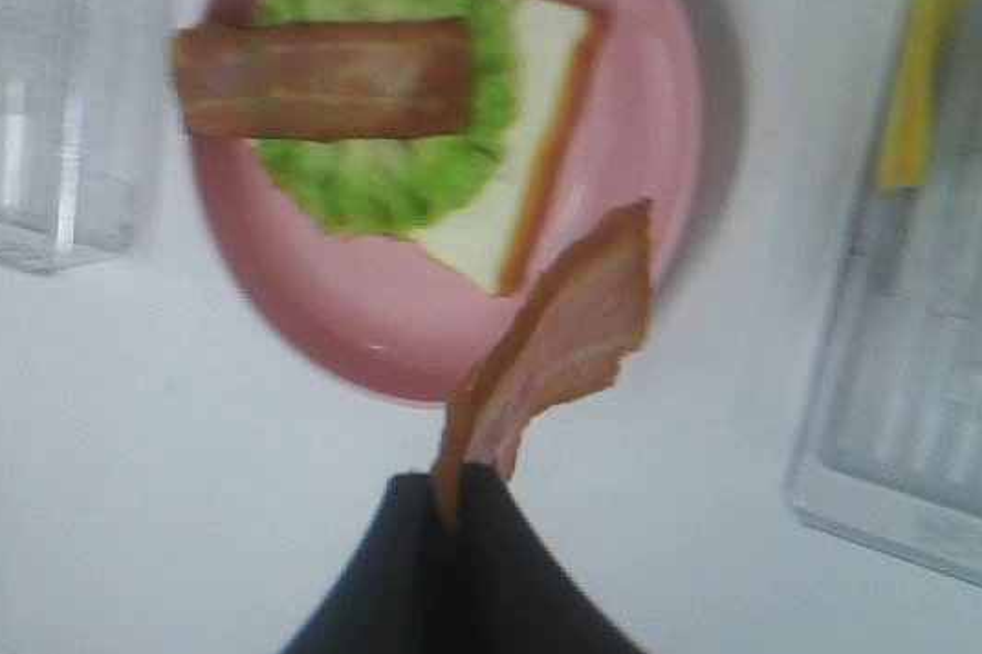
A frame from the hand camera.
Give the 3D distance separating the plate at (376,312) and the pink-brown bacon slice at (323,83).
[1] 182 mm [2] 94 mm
[2] 94 mm
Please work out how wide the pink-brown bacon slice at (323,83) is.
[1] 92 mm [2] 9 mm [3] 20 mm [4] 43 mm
[4] 43 mm
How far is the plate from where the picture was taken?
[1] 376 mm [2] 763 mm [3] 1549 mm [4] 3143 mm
[1] 376 mm
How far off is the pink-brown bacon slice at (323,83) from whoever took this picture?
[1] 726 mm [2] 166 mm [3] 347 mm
[3] 347 mm
